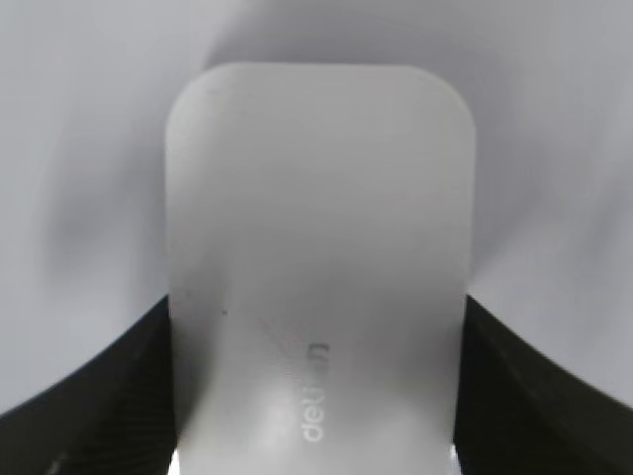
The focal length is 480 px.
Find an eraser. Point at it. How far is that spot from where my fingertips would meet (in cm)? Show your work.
Where the fingertips would meet: pixel (314, 321), depth ≈ 12.1 cm
Eraser: pixel (316, 268), depth ≈ 10.2 cm
Ahead = object depth − fingertip depth = 10.2 − 12.1 = -1.9 cm
Right of the fingertips ≈ 0.1 cm
Down from the fingertips ≈ -1.5 cm
Distance = √(ahead² + right² + down²) = √((-1.9)² + 0.1² + (-1.5)²) = 2.4 cm
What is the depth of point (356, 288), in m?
0.10
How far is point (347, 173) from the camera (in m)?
0.10
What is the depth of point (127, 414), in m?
0.08
